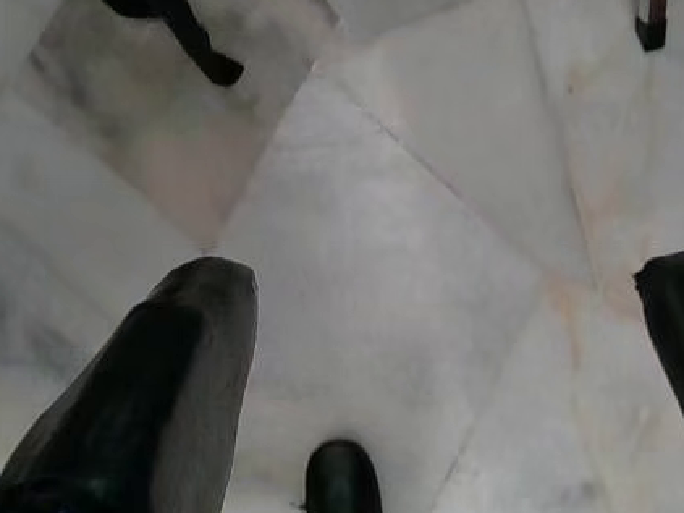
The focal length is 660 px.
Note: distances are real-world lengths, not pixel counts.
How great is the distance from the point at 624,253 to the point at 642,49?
0.710ft

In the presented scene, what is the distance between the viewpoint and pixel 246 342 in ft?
0.317

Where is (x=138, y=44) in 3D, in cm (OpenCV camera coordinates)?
(-23.3, -24.3, 72.9)

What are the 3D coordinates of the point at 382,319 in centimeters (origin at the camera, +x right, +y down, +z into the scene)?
(4.2, 6.3, 67.0)

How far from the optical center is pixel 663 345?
94 mm

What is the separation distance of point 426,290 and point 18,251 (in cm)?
45.0

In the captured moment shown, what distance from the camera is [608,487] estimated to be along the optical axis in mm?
635

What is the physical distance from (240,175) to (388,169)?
161 mm

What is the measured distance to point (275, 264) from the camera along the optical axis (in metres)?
0.687

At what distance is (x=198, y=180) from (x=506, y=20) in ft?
1.238

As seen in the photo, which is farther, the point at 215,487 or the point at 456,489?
the point at 456,489

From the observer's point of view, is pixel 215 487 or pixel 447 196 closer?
pixel 215 487

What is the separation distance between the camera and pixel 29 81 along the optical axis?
74.9 centimetres

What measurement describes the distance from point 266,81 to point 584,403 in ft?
1.545

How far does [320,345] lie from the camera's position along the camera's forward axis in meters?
0.674

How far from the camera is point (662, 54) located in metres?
0.656

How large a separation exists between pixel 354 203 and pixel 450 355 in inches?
7.25

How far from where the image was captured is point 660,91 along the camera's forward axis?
0.654 m

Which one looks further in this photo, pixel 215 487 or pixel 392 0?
pixel 392 0

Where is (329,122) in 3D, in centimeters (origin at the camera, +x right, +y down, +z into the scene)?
(-1.4, -14.6, 69.4)

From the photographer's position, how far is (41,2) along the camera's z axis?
2.492ft
